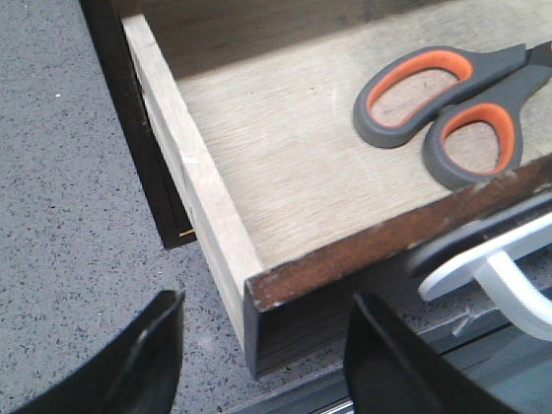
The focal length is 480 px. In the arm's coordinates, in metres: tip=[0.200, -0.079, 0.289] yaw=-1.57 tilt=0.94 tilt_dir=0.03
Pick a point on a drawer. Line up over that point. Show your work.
Drawer: pixel (253, 64)
Where the gripper would land: (267, 329)
Error right in the image ≈ -0.010 m
Error up in the image ≈ 0.161 m
Image right, in the arm's axes = (cos(yaw), sin(yaw)) = (cos(-1.57), sin(-1.57)) = (0.001, -1.000)
Image up, in the arm's axes = (-sin(yaw), cos(yaw)) = (1.000, 0.001)
Move = error right × image right + error up × image up = -0.010 × (0.001, -1.000) + 0.161 × (1.000, 0.001) = (0.161, 0.010) m
Target = tip + move = (0.200, -0.079) + (0.161, 0.010) = (0.361, -0.069) m
Distance to move = √(0.161² + 0.010²) = 0.161 m
Lined up before moving (within 0.02 m)? 0.161 ≥ 0.02, so no
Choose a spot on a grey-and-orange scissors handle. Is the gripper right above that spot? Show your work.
Grey-and-orange scissors handle: pixel (477, 70)
Where the gripper would land: (267, 329)
Error right in the image ≈ 0.105 m
Error up in the image ≈ 0.155 m
Image right, in the arm's axes = (cos(yaw), sin(yaw)) = (cos(-1.57), sin(-1.57)) = (0.001, -1.000)
Image up, in the arm's axes = (-sin(yaw), cos(yaw)) = (1.000, 0.001)
Move = error right × image right + error up × image up = 0.105 × (0.001, -1.000) + 0.155 × (1.000, 0.001) = (0.155, -0.105) m
Target = tip + move = (0.200, -0.079) + (0.155, -0.105) = (0.355, -0.184) m
Distance to move = √(0.155² + (-0.105)²) = 0.187 m
Lined up (within 0.02 m)? 0.187 ≥ 0.02, so no
